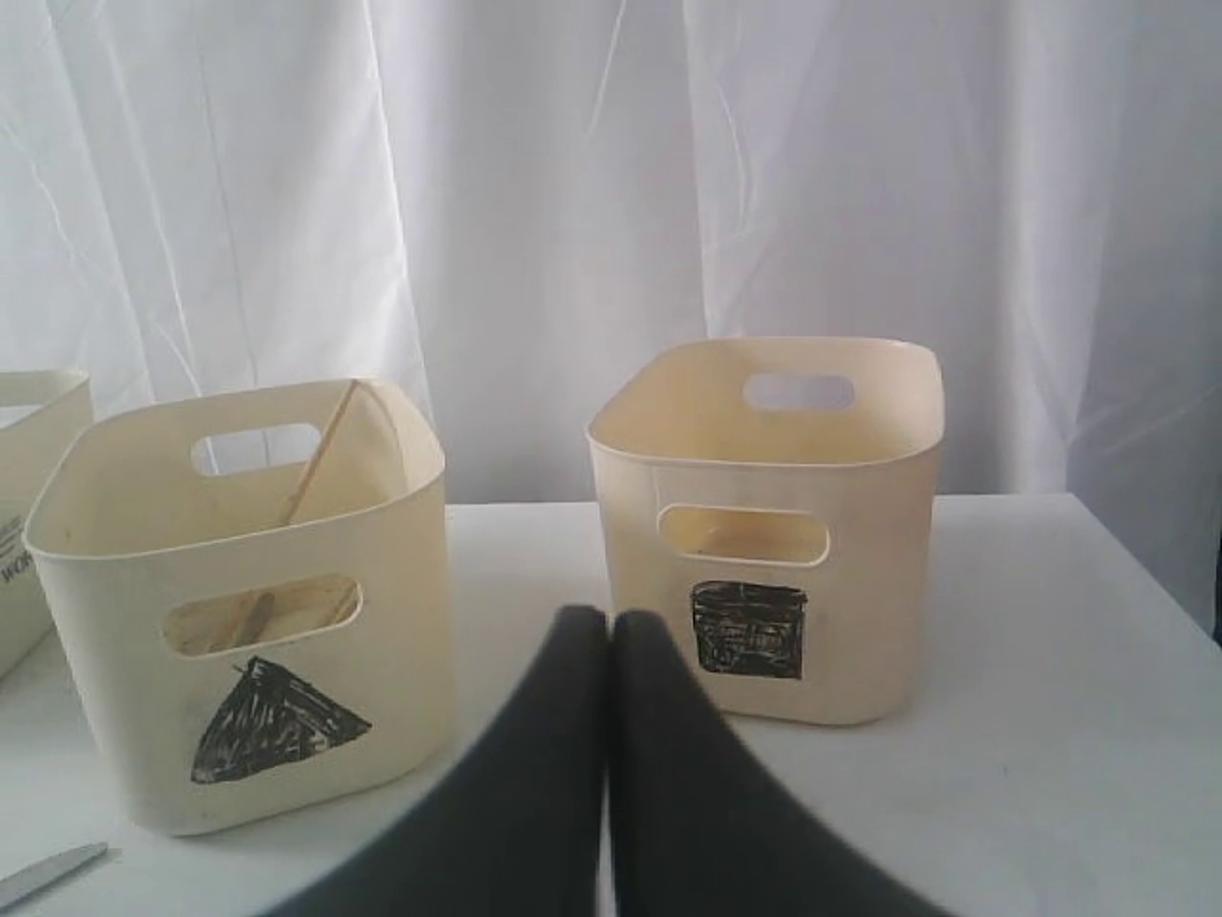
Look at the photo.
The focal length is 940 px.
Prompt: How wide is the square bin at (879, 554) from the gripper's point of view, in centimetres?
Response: 15.7 cm

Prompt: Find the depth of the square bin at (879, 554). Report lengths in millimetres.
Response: 434 mm

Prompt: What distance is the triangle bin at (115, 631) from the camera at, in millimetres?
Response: 389 mm

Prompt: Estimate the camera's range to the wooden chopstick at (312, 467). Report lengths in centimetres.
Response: 61.6 cm

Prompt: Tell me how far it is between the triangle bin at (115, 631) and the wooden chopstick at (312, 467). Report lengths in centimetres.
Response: 23.5 cm

